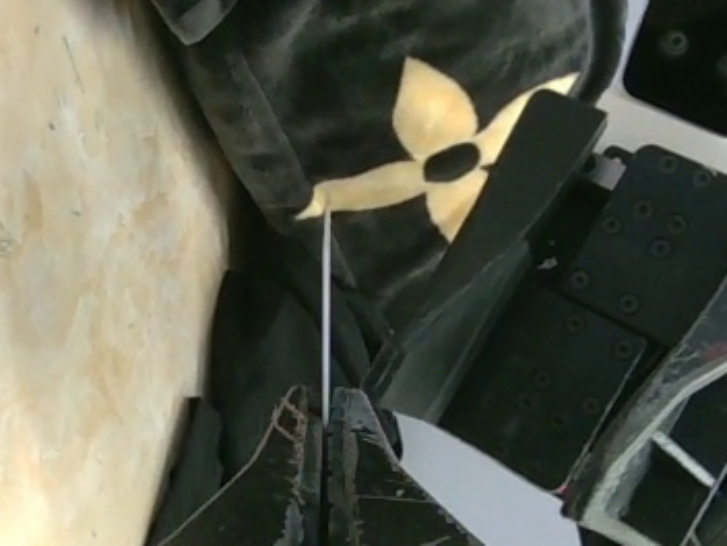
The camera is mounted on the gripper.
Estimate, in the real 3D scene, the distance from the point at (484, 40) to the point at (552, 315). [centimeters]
The distance is about 25.6cm.

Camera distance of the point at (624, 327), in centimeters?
That's 24.6cm.

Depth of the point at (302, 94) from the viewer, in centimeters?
I'd say 45.8cm.

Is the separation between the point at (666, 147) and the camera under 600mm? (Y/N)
Y.

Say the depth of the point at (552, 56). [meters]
Roughly 0.515m.

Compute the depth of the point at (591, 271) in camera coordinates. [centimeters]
25.1cm.

